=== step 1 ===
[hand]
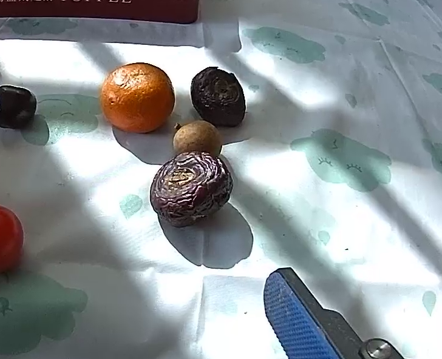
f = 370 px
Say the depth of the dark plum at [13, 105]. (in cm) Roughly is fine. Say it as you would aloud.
eighteen centimetres
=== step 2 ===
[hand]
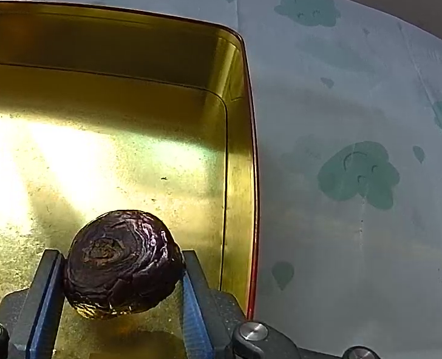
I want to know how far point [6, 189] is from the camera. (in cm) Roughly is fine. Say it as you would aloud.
sixteen centimetres
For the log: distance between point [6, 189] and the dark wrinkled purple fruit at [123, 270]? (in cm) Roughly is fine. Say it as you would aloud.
ten centimetres
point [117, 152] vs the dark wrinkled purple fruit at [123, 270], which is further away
point [117, 152]
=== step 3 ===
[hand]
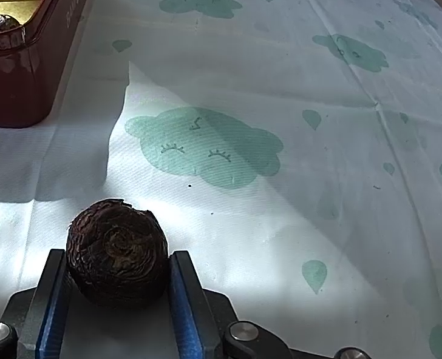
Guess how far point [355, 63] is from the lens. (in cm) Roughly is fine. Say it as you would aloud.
twenty-five centimetres
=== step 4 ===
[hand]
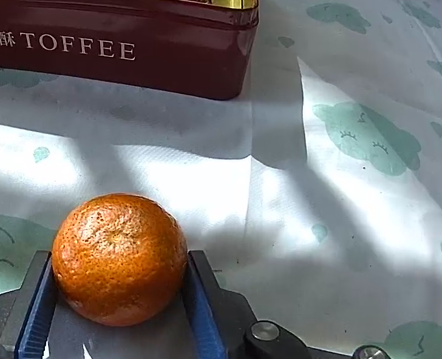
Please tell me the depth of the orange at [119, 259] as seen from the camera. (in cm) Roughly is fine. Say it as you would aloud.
ten centimetres
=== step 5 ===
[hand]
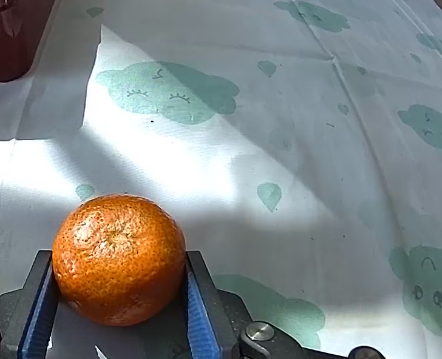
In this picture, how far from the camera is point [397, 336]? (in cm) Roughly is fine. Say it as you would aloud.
fourteen centimetres
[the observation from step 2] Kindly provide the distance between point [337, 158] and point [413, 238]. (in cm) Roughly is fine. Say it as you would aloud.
seven centimetres
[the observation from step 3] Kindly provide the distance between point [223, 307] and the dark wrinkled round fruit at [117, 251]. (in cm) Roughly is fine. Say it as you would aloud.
four centimetres
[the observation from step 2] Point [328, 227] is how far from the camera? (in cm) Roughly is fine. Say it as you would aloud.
nineteen centimetres
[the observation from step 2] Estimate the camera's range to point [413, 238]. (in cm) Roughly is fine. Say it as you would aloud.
twenty centimetres
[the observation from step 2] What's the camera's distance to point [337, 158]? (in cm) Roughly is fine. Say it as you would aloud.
twenty-two centimetres
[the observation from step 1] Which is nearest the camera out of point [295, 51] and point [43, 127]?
point [43, 127]
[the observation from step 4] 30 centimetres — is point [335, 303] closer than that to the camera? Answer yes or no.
yes
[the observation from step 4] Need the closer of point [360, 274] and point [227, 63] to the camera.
point [360, 274]
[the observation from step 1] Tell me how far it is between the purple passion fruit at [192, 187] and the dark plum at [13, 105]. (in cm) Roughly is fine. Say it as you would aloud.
eleven centimetres
